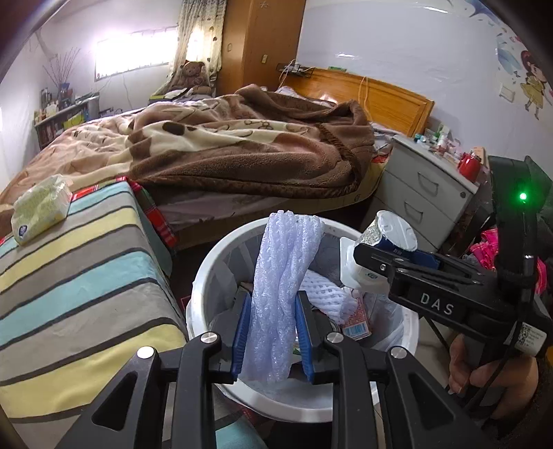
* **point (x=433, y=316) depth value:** 0.08m.
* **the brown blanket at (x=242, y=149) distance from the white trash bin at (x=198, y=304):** 0.54m.
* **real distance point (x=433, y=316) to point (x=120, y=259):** 0.29m.
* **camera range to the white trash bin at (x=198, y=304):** 0.17m.
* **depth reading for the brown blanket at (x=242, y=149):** 0.59m.
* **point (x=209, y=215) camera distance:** 0.49m.
